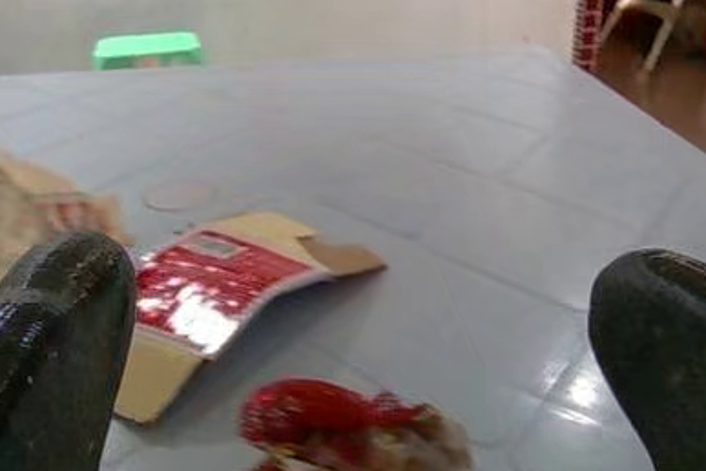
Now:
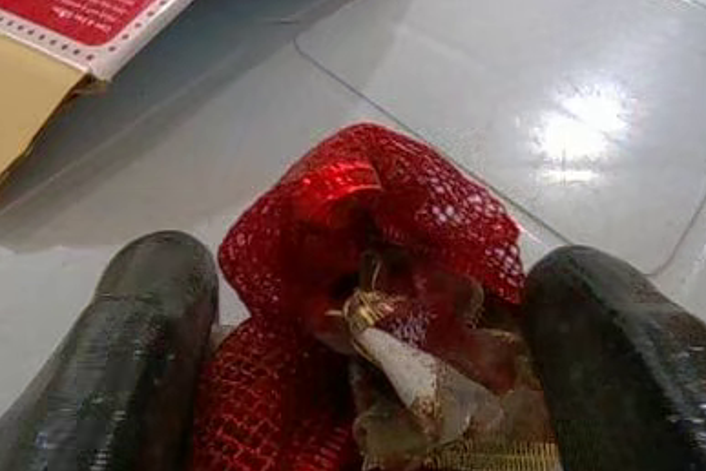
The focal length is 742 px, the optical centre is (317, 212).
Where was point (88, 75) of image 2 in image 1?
[204, 358]
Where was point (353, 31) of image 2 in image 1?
[339, 325]
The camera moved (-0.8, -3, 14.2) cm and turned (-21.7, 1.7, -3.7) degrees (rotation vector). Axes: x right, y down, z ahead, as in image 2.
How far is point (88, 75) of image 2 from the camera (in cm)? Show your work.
In image 1: (204, 358)
Lens distortion: small
With the camera's turn undone = (204, 358) rotated by (21.7, -1.7, 3.7) degrees = (181, 65)
Shift in x = 181 − 88 = 93 px
Pixels from centre = 181 − 317 = -136 px
Depth = (focal length × move right − pixels from centre × move ahead) / shift = (742 × (-0.8) − (-136) × 14.2) / 93 = (-593.6 − (-1931.2)) / 93 = 1337.6 / 93 = 14.4 cm
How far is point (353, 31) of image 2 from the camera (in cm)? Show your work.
In image 1: (339, 325)
Lens distortion: small
With the camera's turn undone = (339, 325) rotated by (21.7, -1.7, 3.7) degrees = (319, 41)
Shift in x = 319 − 353 = -34 px
Pixels from centre = 319 − 317 = 2 px
Depth = (focal length × move right − pixels from centre × move ahead) / shift = (742 × (-0.8) − 2 × 14.2) / (-34) = (-593.6 − 28.4) / (-34) = -622 / (-34) = 18.3 cm
